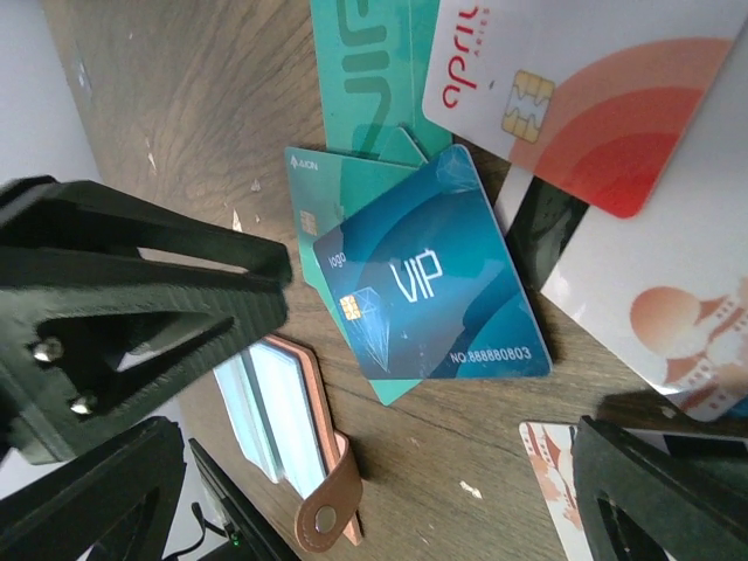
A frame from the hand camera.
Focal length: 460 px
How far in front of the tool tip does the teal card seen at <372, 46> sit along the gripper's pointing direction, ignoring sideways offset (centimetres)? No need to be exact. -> 6
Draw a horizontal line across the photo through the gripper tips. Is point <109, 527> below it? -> yes
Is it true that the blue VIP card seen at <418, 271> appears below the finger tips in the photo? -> no
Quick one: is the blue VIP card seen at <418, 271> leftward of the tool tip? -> no
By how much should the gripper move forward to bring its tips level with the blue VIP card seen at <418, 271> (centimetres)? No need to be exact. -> 4
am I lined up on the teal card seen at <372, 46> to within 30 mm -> no
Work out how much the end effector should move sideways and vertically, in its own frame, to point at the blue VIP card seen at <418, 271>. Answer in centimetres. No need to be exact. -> right 1, then up 2
